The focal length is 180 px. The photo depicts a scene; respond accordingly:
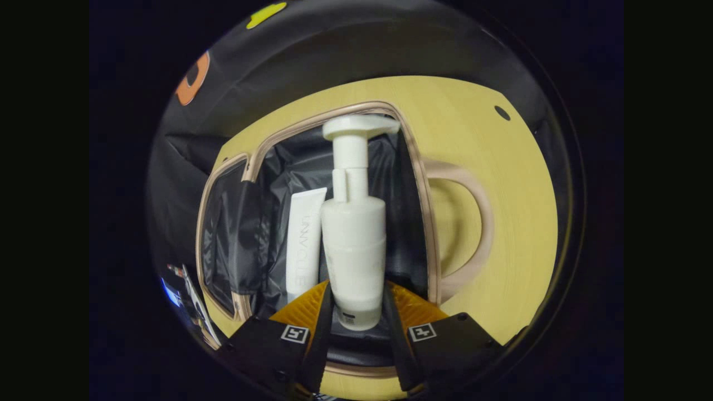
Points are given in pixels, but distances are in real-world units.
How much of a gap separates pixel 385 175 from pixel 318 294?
0.151 meters

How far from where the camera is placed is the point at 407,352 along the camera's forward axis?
5.9 centimetres

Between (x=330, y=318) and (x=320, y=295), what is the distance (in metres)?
0.030

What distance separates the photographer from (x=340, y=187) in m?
0.098

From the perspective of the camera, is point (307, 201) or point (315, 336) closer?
point (315, 336)

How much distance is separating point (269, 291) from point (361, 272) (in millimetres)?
186

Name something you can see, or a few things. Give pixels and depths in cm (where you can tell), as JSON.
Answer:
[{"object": "table", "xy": [518, 234]}, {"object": "white pump bottle", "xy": [353, 245], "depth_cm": 10.1}, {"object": "open suitcase", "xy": [429, 234]}, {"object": "white tube", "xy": [303, 243]}]

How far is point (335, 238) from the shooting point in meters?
0.103

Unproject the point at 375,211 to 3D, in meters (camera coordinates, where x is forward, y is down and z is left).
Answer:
(0.101, -0.004, -0.012)

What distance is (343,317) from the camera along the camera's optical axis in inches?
4.96

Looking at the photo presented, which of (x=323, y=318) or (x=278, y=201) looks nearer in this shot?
(x=323, y=318)

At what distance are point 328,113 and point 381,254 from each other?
19.6cm

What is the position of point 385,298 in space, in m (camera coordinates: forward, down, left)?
(0.122, 0.067, -0.023)

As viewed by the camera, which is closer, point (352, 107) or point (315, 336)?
point (315, 336)

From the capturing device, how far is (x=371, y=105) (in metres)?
0.171

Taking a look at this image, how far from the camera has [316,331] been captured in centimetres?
8.0

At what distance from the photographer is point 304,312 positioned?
0.330 ft

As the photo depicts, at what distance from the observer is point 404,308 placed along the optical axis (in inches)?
4.13
